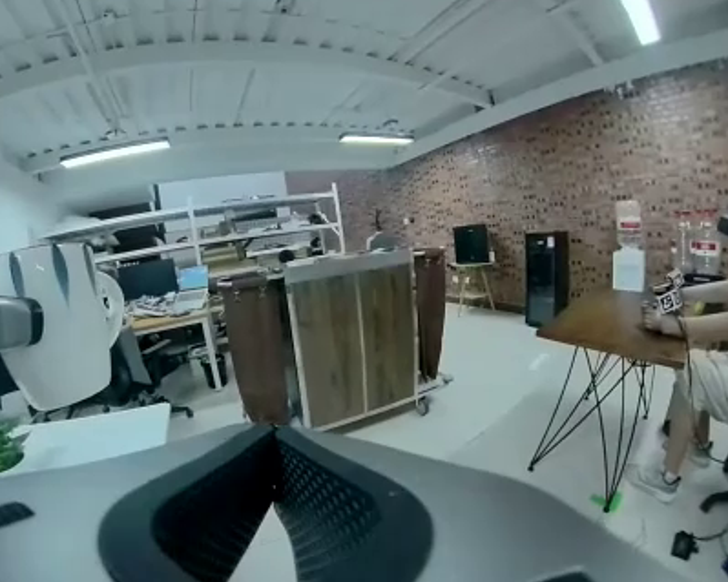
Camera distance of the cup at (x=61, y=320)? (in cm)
8.9 centimetres
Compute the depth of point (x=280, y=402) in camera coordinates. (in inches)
53.6 inches
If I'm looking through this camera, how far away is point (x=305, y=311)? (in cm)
131.5 centimetres
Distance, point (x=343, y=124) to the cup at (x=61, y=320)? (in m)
4.389 metres
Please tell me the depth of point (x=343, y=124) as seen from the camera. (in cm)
372.9 centimetres
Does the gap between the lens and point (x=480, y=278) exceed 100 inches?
yes
